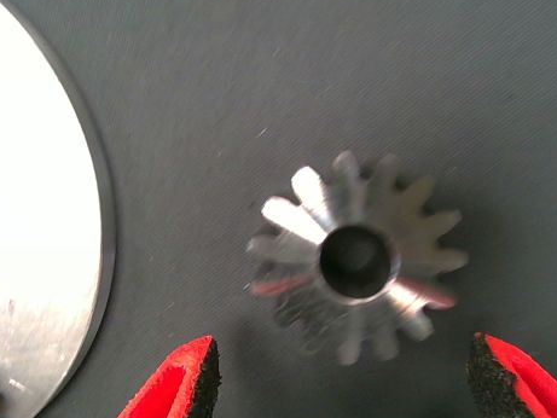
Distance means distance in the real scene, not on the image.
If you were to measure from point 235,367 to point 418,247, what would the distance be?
0.194 ft

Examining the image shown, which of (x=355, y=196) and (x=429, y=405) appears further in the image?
(x=429, y=405)

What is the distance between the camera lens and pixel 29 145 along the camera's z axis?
0.111m

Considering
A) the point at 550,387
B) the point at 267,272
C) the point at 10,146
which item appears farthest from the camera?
the point at 10,146

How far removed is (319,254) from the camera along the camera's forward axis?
8.9 cm

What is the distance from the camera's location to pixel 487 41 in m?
0.107

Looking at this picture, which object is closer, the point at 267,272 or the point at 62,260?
the point at 267,272

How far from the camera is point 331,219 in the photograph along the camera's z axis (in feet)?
0.287

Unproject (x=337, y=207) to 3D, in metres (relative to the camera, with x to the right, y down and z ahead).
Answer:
(0.011, 0.000, 0.087)

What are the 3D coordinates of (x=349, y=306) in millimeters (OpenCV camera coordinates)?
(14, 19, 89)

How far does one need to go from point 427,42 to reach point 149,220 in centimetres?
7.8

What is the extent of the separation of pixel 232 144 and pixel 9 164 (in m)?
0.052

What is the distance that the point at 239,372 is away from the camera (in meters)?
0.118

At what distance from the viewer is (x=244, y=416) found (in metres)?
0.119

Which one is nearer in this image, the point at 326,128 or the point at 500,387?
the point at 500,387

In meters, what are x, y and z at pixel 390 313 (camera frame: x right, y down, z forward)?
(0.022, 0.020, 0.089)

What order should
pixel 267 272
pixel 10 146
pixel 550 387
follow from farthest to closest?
pixel 10 146 → pixel 267 272 → pixel 550 387

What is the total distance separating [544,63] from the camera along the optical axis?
106mm

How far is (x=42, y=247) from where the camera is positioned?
4.42 inches

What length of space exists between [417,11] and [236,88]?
0.045 metres

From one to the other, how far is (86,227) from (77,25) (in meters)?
0.047

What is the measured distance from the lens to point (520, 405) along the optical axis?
6.9 cm

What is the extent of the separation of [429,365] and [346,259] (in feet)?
0.119
